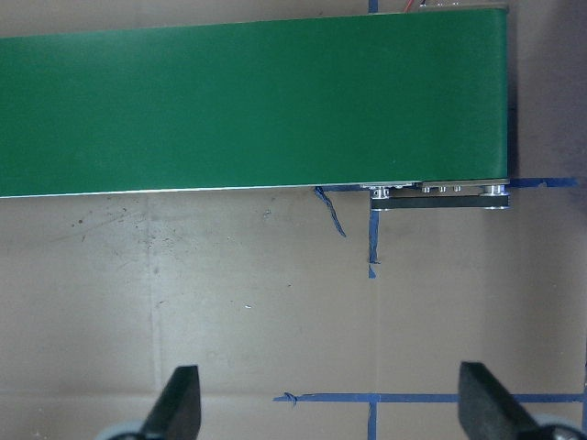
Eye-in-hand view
Point (377, 379) nearer to the lens than point (170, 105)?
Answer:
nope
Depth comparison between point (150, 203) and point (421, 103): which is farther?
Answer:
point (150, 203)
So how far away from us is point (340, 241) in this picture? A rough figure will do.
Answer:
roughly 0.47 m
What's the depth to point (199, 248)? A rough figure will do.
Answer:
roughly 0.48 m
what is distance of point (359, 220) to the camera
A rough figure will do.
Answer:
roughly 0.47 m
Calculate the distance from point (170, 105) to point (421, 103). A rough figure will do.
Answer:
roughly 0.23 m
